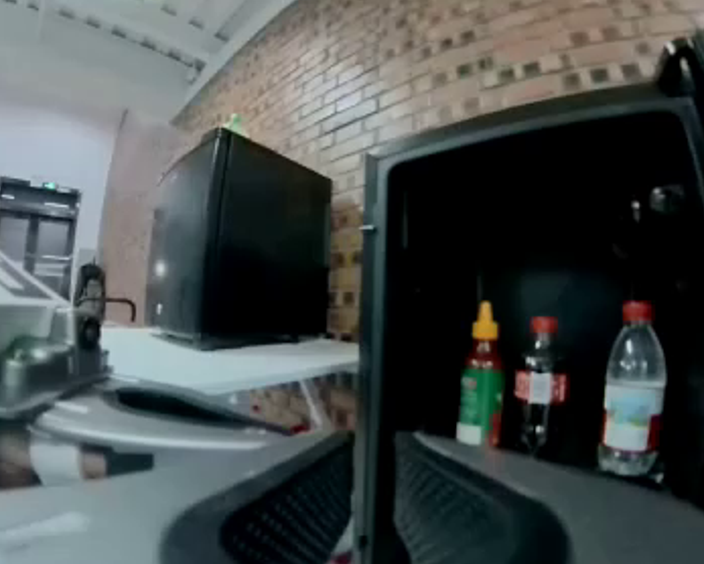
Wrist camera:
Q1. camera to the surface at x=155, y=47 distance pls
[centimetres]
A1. 210.2 cm, roughly.

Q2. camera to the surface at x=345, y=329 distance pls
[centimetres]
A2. 88.3 cm, roughly.

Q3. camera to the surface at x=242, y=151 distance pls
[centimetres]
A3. 67.3 cm, roughly.

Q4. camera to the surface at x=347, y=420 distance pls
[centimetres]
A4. 86.0 cm, roughly.

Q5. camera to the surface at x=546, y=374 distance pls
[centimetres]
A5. 28.7 cm, roughly.

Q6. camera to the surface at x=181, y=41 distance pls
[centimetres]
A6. 193.0 cm, roughly.

